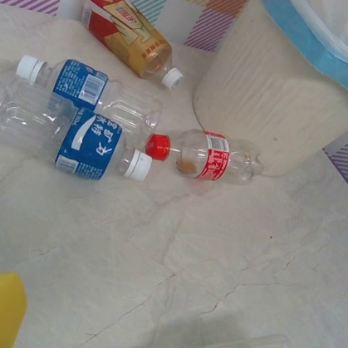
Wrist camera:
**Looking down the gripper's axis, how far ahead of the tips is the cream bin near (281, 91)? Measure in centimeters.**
33.3 centimeters.

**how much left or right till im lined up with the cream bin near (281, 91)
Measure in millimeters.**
119 millimeters to the right.

